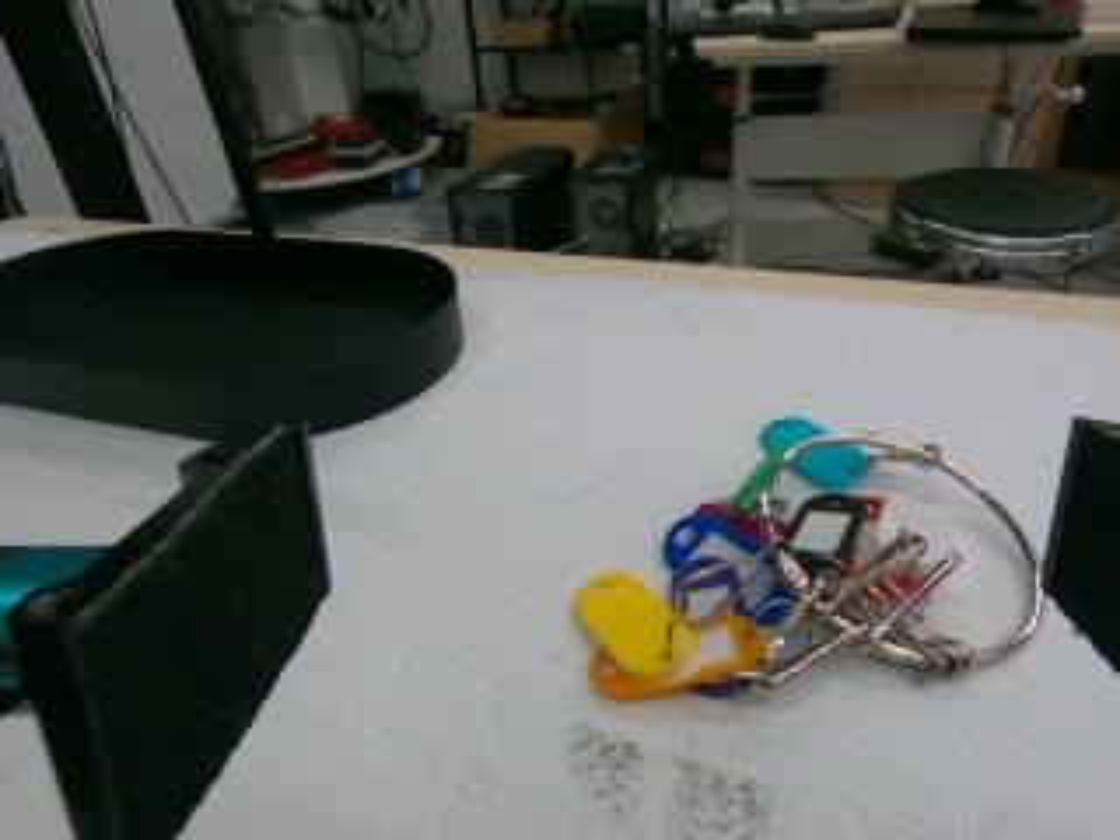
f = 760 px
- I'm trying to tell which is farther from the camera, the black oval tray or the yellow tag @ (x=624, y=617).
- The black oval tray
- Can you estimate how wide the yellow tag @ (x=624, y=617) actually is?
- 2.2 cm
